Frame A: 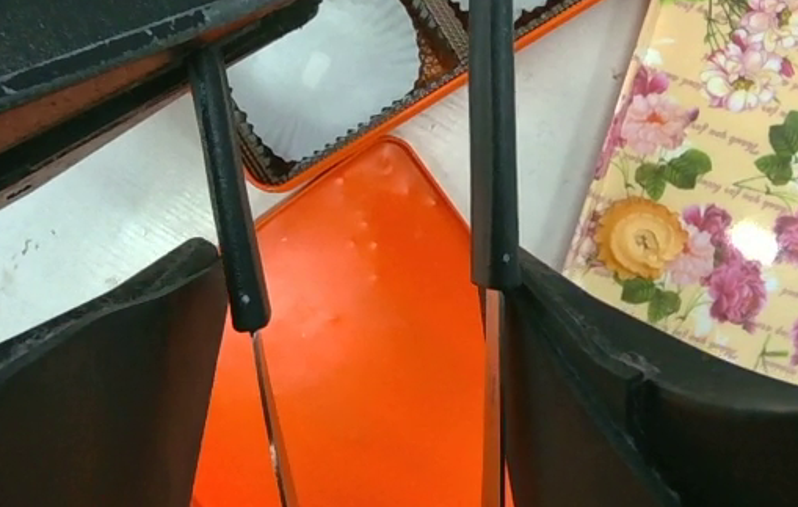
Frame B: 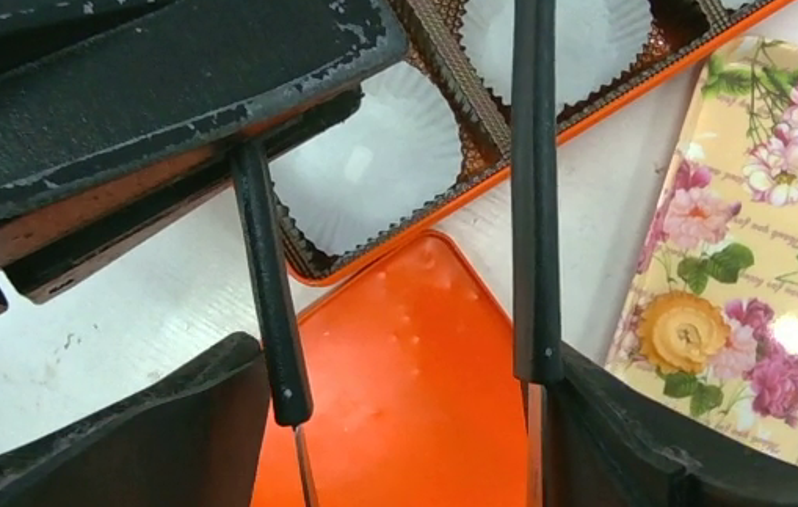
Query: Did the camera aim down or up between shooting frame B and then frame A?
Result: down
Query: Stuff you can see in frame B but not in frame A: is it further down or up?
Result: up
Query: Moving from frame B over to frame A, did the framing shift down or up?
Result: down
